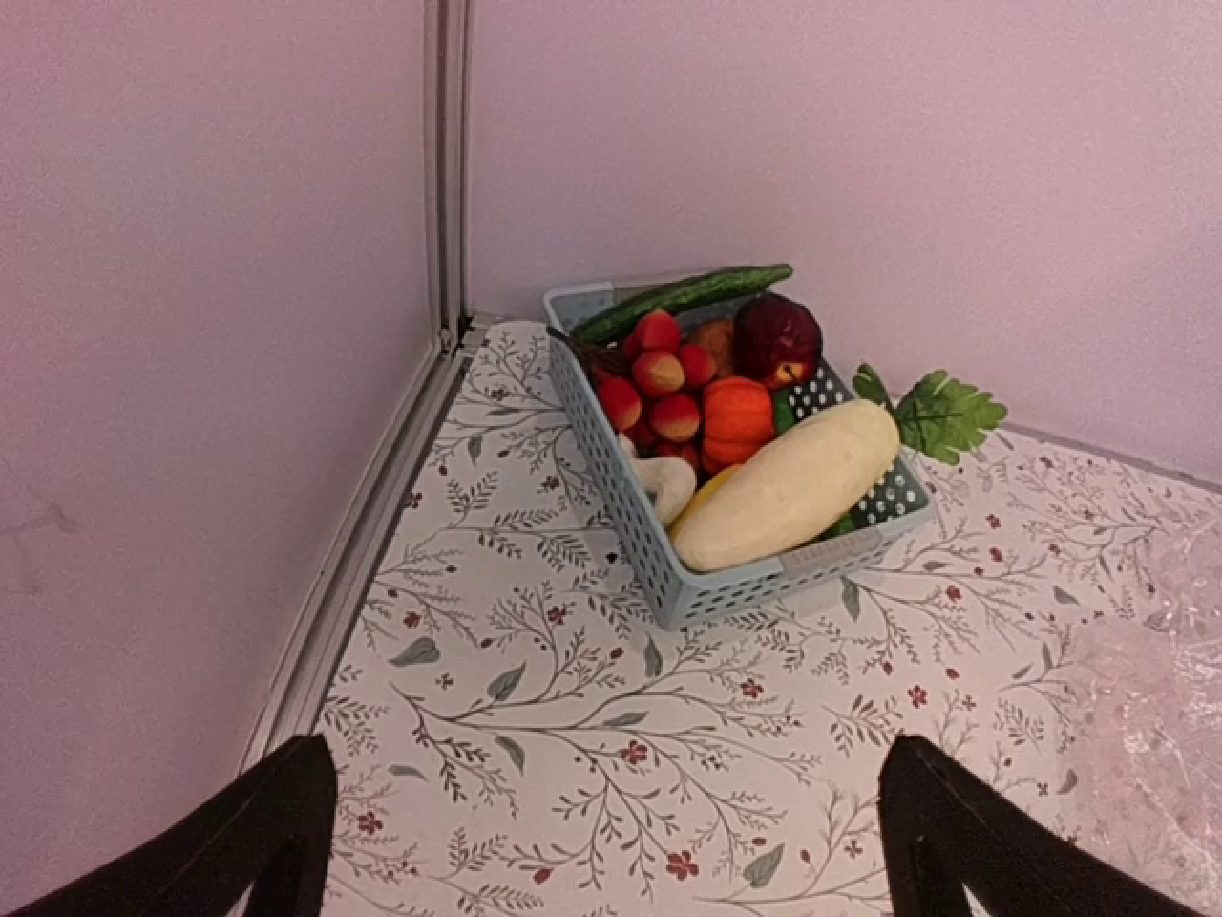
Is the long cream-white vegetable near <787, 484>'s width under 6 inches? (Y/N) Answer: Y
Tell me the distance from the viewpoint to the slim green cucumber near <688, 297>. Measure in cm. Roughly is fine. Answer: Somewhere near 54 centimetres.
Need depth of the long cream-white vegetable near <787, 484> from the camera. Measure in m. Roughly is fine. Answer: The depth is 0.38 metres.
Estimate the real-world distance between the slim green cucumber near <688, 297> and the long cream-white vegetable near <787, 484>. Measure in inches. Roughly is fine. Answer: Somewhere around 9 inches.
